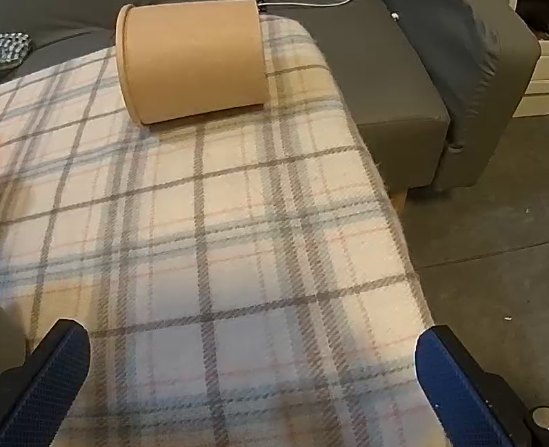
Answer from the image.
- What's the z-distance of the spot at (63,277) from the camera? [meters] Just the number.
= 0.222
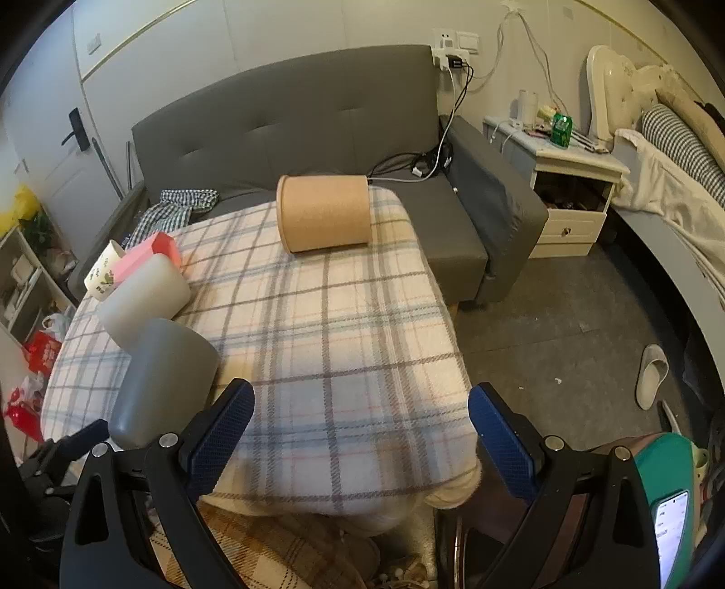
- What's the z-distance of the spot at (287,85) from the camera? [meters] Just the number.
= 0.655
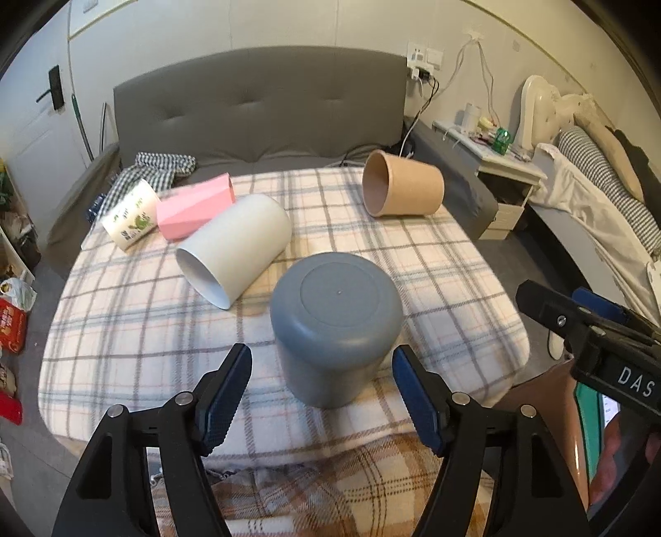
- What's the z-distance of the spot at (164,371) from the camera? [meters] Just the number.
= 0.182
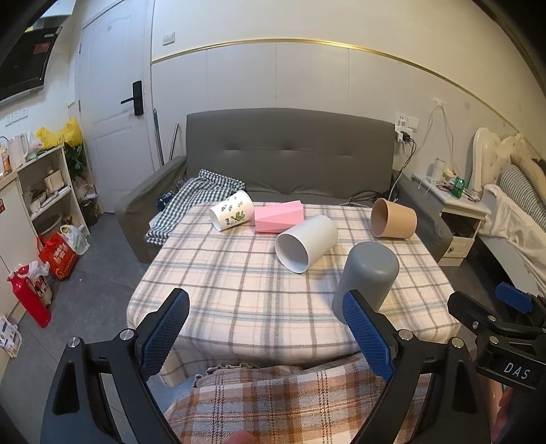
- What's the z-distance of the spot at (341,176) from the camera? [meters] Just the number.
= 1.009
